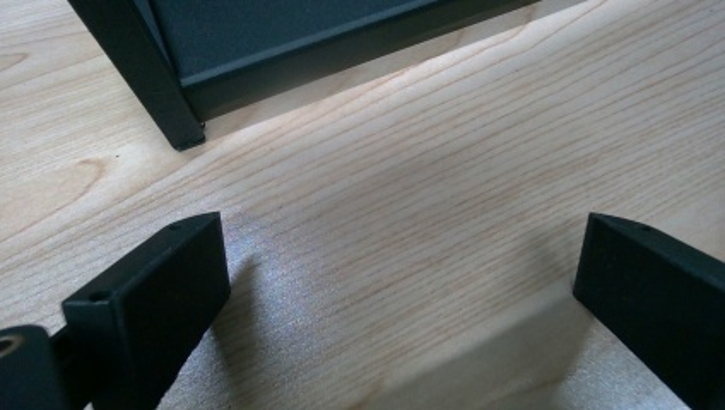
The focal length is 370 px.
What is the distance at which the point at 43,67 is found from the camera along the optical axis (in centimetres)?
15.5

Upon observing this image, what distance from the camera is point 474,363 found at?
0.115 m

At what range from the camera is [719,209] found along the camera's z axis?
0.137 metres

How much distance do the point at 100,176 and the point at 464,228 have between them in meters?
0.134

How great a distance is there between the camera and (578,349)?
11.7cm

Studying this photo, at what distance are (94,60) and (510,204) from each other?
7.11 inches

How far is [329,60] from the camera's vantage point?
0.146m

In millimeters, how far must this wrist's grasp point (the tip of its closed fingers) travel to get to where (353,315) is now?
31

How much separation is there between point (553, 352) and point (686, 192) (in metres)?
0.084

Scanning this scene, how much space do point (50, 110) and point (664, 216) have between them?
0.239 metres

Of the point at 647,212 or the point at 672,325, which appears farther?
the point at 647,212

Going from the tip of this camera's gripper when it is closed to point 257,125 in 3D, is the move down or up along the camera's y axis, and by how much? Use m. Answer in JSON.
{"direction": "up", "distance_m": 0.039}

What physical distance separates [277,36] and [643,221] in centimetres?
15.4

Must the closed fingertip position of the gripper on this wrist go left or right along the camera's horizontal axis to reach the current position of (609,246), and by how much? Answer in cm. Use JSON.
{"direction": "right", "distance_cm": 4.5}

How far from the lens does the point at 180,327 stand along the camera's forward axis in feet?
0.242

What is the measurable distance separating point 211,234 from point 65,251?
0.076 m

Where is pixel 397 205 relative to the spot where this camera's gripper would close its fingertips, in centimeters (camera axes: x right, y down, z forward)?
(0.3, -0.7, 2.1)

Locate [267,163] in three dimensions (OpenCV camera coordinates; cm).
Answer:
(-3.6, -1.6, 14.0)

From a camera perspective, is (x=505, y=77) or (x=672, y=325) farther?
(x=505, y=77)

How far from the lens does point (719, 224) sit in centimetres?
13.5

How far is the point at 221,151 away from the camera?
141mm

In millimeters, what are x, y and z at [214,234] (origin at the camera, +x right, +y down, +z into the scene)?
(-36, 7, 89)

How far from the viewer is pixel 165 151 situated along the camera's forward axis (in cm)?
14.0

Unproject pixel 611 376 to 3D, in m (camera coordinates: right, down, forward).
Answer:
(0.077, 0.053, 0.114)
